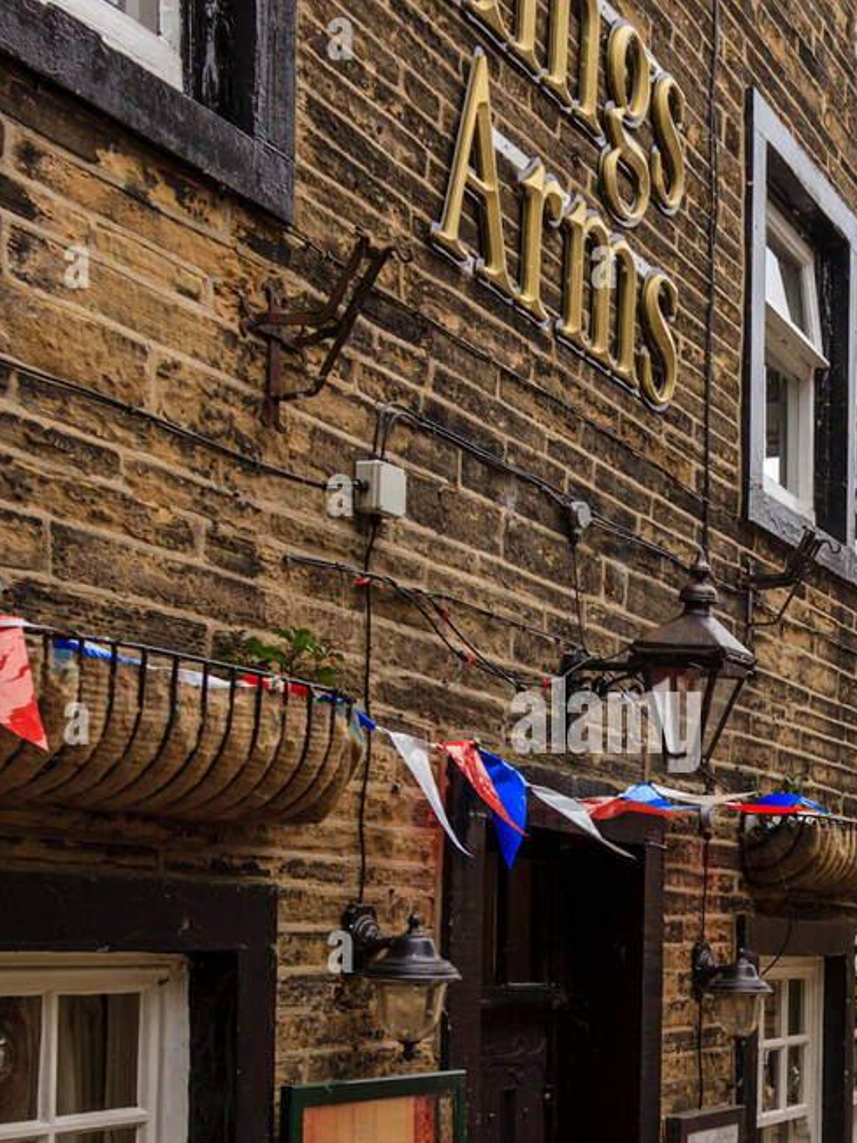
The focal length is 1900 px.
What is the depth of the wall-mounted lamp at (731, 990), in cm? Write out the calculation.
Edge pixels: (693, 950), (759, 1029)
Physical size ≈ 36.1 cm
Size in pixels = √((759 − 693)² + (1029 − 950)²) = 103 px
Depth = focal length × physical size ÷ size in pixels = 1900 × 36.1 ÷ 103 = 665.9 cm
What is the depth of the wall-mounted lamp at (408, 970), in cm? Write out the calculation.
Edge pixels: (349, 908), (436, 1030)
Physical size ≈ 34.2 cm
Size in pixels = √((436 − 349)² + (1030 − 908)²) = 150 px
Depth = focal length × physical size ÷ size in pixels = 1900 × 34.2 ÷ 150 = 433.2 cm
